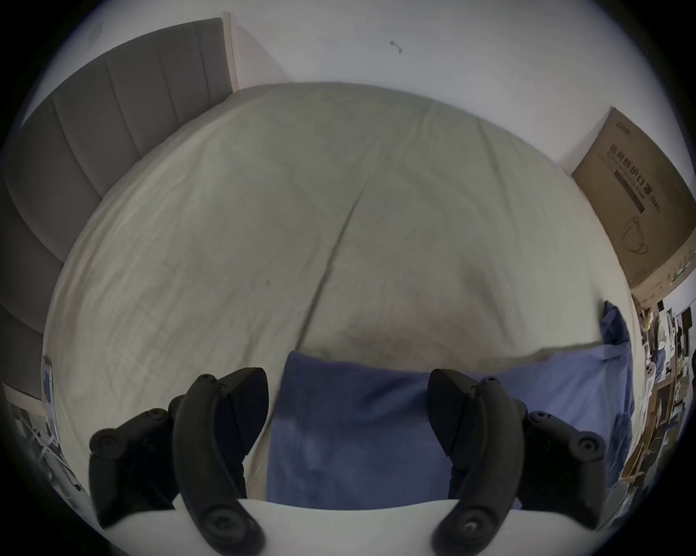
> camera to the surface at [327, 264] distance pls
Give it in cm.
15.4 centimetres
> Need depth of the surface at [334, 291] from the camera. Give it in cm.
14.4 centimetres
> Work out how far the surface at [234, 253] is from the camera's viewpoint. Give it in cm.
15.2 centimetres
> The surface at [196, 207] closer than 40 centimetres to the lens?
Yes
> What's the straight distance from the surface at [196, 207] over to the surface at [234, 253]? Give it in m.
0.093 metres
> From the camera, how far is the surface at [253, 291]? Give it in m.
0.139 metres
